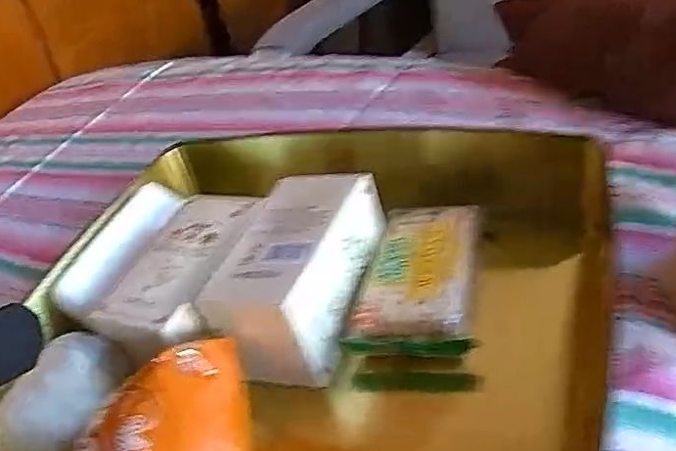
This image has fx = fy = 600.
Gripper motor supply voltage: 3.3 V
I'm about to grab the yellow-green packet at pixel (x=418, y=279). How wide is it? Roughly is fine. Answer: 51 millimeters
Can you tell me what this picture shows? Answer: A shiny gold-coloured tray holding white boxes and a few packets sits on a striped cloth, in a slightly blurry view.
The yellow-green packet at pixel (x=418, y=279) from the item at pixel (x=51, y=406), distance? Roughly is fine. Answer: 175 millimeters
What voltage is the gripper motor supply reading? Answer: The gripper motor supply reads 3.3 V.
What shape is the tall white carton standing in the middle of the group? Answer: A rectangular box
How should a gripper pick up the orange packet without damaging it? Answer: Gently, without squeezing hard
